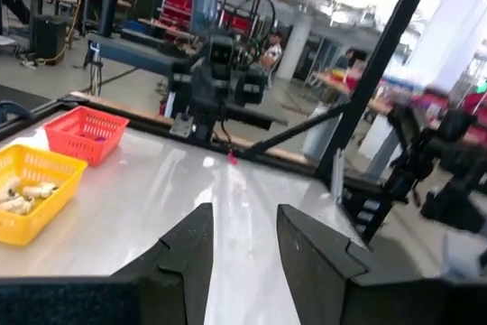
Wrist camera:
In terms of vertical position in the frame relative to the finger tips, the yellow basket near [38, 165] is further up.
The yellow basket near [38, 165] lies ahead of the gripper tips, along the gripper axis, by 31.9 cm.
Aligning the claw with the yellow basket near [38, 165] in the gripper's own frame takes 28.9 cm to the left and 9.6 cm down.
